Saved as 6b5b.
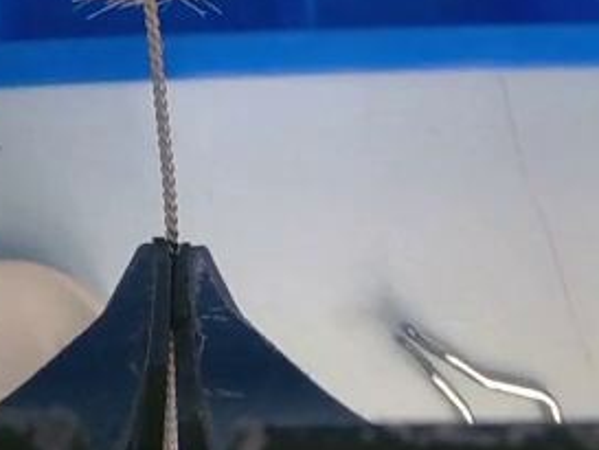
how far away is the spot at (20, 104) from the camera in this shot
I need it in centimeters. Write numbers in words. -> Twenty-seven centimetres
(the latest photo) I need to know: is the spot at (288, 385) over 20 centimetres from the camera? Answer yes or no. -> No
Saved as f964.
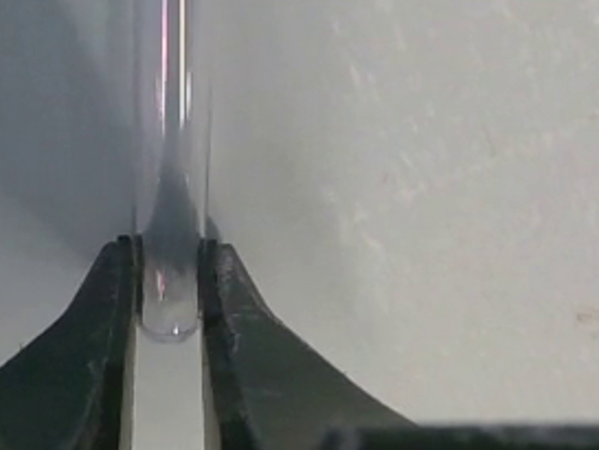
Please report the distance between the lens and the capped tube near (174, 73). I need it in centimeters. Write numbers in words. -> Thirteen centimetres
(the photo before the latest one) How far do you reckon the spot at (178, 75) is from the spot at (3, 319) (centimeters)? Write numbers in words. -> Twelve centimetres
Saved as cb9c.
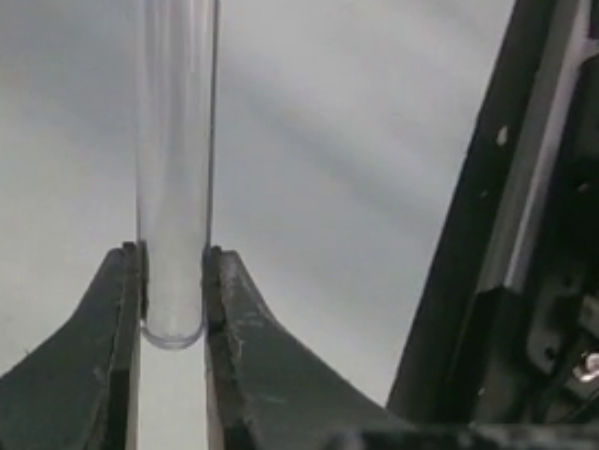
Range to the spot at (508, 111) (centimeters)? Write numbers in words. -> Forty-seven centimetres
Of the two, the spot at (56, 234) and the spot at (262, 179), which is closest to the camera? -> The spot at (56, 234)
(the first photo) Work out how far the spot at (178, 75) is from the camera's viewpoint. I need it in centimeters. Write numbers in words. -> Twenty centimetres
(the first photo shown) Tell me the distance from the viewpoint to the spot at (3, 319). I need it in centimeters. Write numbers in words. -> Twenty-seven centimetres
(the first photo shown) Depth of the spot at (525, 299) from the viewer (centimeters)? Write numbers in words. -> Thirty-two centimetres
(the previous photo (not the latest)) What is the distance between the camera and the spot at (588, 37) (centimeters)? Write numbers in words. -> Fourteen centimetres
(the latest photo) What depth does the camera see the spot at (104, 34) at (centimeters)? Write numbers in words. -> Thirty-five centimetres
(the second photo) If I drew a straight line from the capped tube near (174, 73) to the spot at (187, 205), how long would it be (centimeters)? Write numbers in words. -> Two centimetres
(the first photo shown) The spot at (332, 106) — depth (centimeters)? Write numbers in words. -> Twenty-nine centimetres
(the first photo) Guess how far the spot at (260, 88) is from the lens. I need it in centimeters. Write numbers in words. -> Twenty-nine centimetres
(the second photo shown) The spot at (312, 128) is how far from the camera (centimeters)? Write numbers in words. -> Fourteen centimetres
